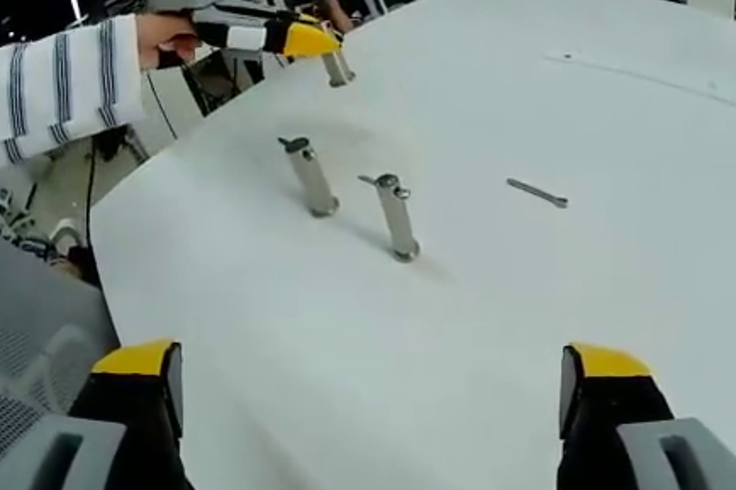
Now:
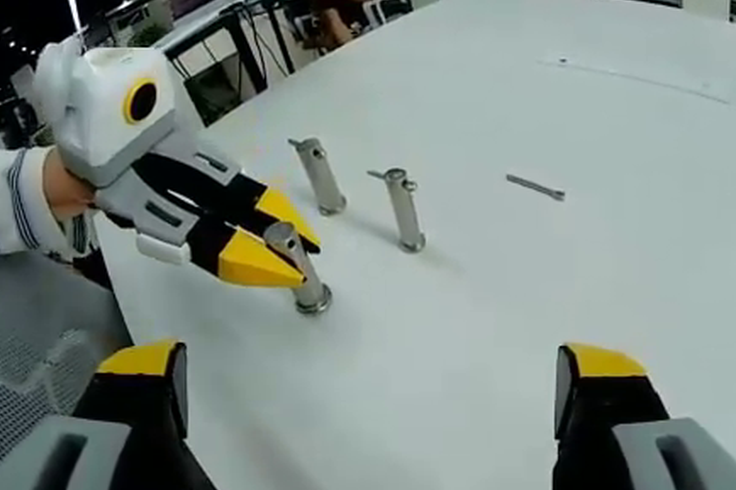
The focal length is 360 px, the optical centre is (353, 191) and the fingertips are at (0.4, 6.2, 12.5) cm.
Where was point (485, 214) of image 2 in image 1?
[483, 220]
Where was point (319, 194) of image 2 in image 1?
[310, 195]
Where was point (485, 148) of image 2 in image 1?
[487, 146]
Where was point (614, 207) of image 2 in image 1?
[619, 214]
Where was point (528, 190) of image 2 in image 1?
[529, 195]
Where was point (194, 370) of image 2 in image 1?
[186, 372]
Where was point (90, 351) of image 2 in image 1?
[85, 348]
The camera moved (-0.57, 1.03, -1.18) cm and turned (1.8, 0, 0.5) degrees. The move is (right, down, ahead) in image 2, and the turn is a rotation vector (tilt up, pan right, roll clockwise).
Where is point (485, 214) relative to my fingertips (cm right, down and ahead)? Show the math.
In image 1: (483, 220)
Lens distortion: small
Corrected for the turn = (483, 220) rotated by (-1.8, 0, -0.5) degrees = (484, 230)
Parallax in y = 230 - 214 = 16 px
Pixels from centre = 230 - 191 = 39 px
Depth = (focal length * move down - pixels from centre * move ahead) / parallax = (360 * 1.03 - 39 * (-1.18)) / 16 = (370.8 - (-46.02)) / 16 = 416.82 / 16 = 26.1 cm
Right of the camera ≈ 10.1 cm
Down from the camera ≈ 1.8 cm
Offset = (right, down, depth) - fingertips = (10.1, 1.8, 26.1) - (0.4, 6.2, 12.5) = (9.7, -4.4, 13.6) cm
Would closing now pinch that exact spot? no
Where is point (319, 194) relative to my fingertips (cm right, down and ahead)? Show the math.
In image 1: (310, 195)
Lens distortion: small
Corrected for the turn = (310, 195) rotated by (-1.8, 0, -0.5) degrees = (310, 207)
Parallax in y = 207 - 194 = 13 px
Pixels from centre = 207 - 191 = 16 px
Depth = (focal length * move down - pixels from centre * move ahead) / parallax = (360 * 1.03 - 16 * (-1.18)) / 13 = (370.8 - (-18.88)) / 13 = 389.68 / 13 = 30.0 cm
Right of the camera = (x - centre x) * depth / focal length = (319 - 353) * 30.0 / 360 = -2.8 cm
Down from the camera = (y - centre y) * depth / focal length = (194 - 191) * 30.0 / 360 = 0.2 cm
Offset = (right, down, depth) - fingertips = (-2.8, 0.2, 30.0) - (0.4, 6.2, 12.5) = (-3.2, -6.0, 17.5) cm
Would closing now pinch that exact spot? no
